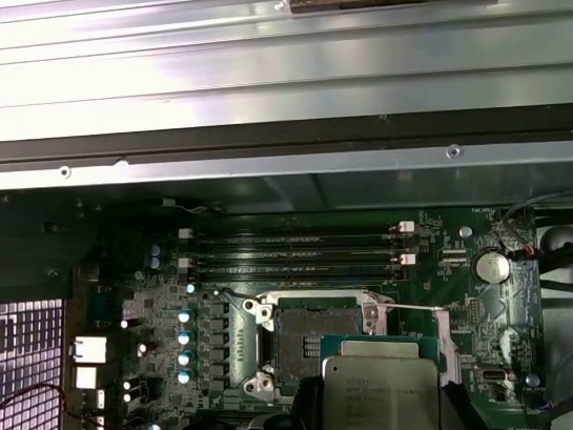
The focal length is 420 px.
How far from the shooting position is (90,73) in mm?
359

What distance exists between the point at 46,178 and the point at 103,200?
0.093 m

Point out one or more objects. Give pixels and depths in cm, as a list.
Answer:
- cpu (379, 408): 13.6 cm
- coin battery (493, 266): 26.1 cm

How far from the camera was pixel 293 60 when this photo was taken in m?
0.329

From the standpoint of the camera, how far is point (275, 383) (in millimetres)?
275

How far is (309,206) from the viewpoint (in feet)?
0.886

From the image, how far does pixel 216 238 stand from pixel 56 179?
5.78 inches

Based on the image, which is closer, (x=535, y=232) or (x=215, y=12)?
(x=535, y=232)

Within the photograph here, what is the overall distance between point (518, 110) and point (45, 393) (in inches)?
11.40

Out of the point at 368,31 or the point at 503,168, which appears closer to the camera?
the point at 503,168

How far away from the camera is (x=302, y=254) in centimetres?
28.3

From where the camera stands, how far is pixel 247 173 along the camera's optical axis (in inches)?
5.61

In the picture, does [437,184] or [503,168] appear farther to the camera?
[437,184]

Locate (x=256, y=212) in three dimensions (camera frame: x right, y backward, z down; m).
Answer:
(-0.021, -0.293, -0.001)

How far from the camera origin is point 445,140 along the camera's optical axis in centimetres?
13.3

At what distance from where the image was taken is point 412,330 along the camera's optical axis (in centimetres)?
26.6

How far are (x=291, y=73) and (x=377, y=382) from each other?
0.832ft

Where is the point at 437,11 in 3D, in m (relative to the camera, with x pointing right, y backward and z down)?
(0.114, -0.315, -0.153)
